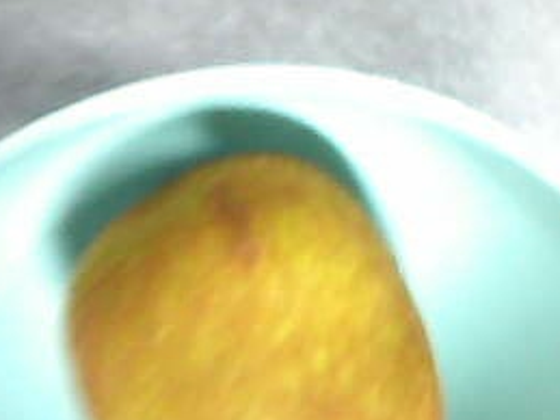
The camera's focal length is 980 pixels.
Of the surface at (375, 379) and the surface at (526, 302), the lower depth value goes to the surface at (375, 379).
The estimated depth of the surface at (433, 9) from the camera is 17.0 centimetres.
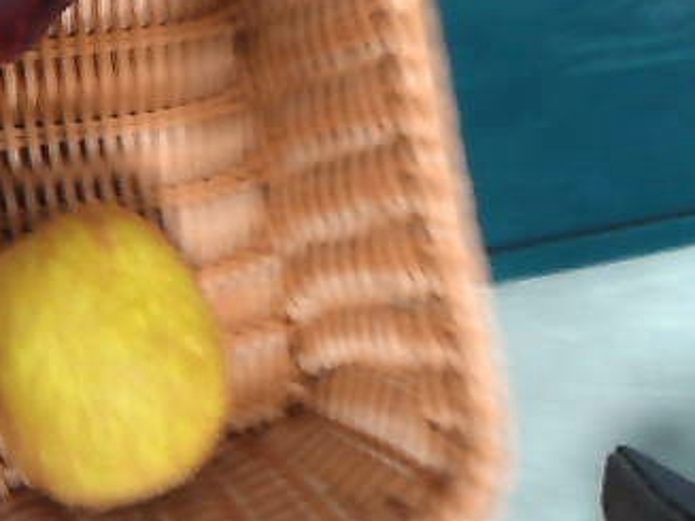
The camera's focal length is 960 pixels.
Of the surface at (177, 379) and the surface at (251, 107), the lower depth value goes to the surface at (177, 379).
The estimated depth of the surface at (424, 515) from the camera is 24.1 centimetres.
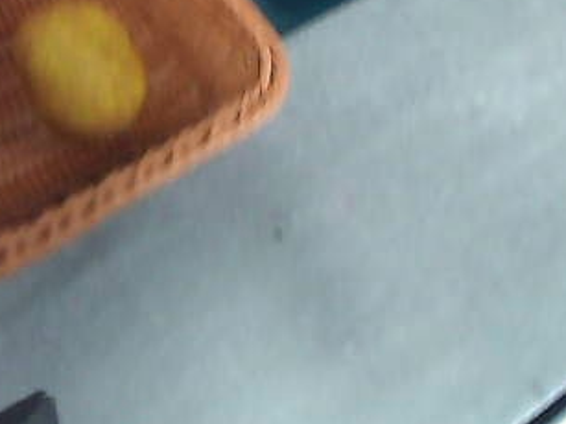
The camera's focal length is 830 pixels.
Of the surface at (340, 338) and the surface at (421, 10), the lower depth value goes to the surface at (340, 338).
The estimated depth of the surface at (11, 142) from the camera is 44.4 centimetres.
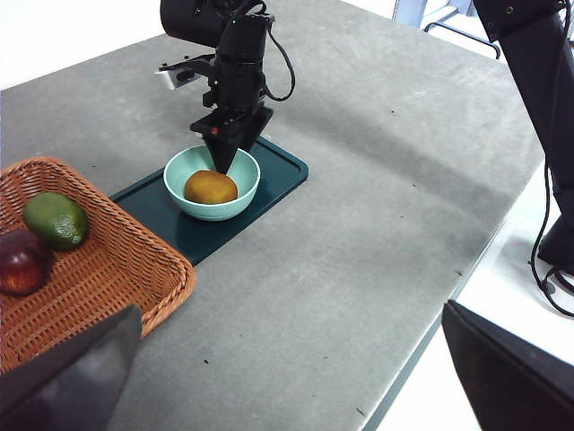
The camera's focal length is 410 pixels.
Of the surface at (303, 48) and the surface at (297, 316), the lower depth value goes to the surface at (297, 316).
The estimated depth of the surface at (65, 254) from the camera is 47.5 centimetres.
